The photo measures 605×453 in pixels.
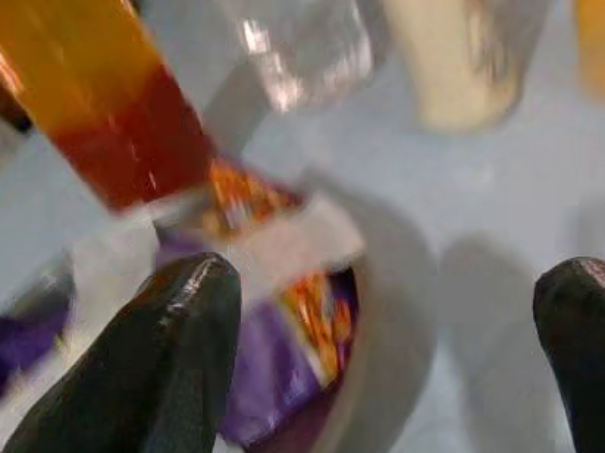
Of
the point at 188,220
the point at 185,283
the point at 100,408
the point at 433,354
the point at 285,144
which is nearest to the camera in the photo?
the point at 100,408

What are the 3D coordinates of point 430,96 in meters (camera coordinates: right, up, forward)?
(0.055, 0.055, 0.251)

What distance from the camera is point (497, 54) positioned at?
0.232 m

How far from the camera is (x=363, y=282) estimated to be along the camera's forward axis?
178 millimetres

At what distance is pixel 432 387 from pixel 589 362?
0.100 metres

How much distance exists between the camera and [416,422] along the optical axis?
0.556 ft

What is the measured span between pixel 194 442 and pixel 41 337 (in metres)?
0.160

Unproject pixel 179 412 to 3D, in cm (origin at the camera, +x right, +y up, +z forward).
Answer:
(-1.5, -2.2, 7.2)

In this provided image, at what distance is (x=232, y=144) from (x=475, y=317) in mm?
209

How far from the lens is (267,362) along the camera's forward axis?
0.170 meters

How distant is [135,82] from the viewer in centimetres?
26.5

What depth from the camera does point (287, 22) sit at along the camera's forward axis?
0.296 metres

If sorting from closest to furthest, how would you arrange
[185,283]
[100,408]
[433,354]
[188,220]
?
[100,408], [185,283], [433,354], [188,220]

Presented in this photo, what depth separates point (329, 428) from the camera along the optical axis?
153 mm

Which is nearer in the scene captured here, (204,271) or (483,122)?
(204,271)

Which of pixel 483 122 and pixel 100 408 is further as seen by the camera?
pixel 483 122

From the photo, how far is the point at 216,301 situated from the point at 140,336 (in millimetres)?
20

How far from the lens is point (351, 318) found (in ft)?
0.577

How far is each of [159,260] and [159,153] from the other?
0.083 meters

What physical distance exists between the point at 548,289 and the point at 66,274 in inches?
7.81

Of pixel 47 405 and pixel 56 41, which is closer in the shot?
pixel 47 405

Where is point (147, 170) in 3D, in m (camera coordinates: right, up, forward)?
(-0.072, 0.026, 0.283)

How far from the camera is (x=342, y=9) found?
291 millimetres
